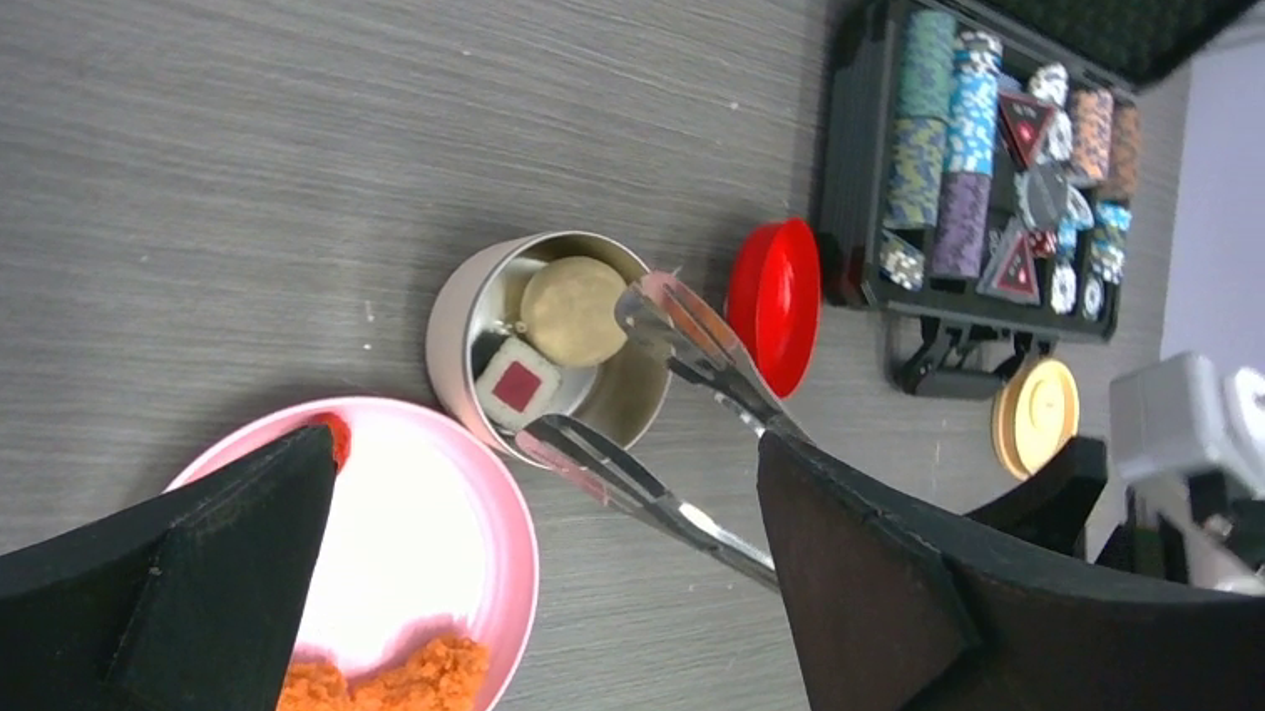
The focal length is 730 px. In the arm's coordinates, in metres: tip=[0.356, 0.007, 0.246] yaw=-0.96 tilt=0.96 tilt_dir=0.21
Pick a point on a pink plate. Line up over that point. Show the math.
Pink plate: pixel (424, 572)
Going straight down, the gripper lands at: (319, 380)
Gap right in the picture ~ 0.052 m
Gap up in the picture ~ -0.101 m
Picture right, in the arm's axes = (cos(yaw), sin(yaw)) = (cos(-0.96), sin(-0.96)) = (0.574, -0.819)
Picture up, in the arm's axes = (-sin(yaw), cos(yaw)) = (0.819, 0.574)
Move = gap right * picture right + gap up * picture up = 0.052 * (0.574, -0.819) + (-0.101) * (0.819, 0.574) = (-0.053, -0.101) m
Goal = tip + move = (0.356, 0.007) + (-0.053, -0.101) = (0.303, -0.094) m
Length of the move = sqrt((-0.053)**2 + (-0.101)**2) = 0.114 m
Lined up already (within 0.02 m)? 0.114 >= 0.02, so no
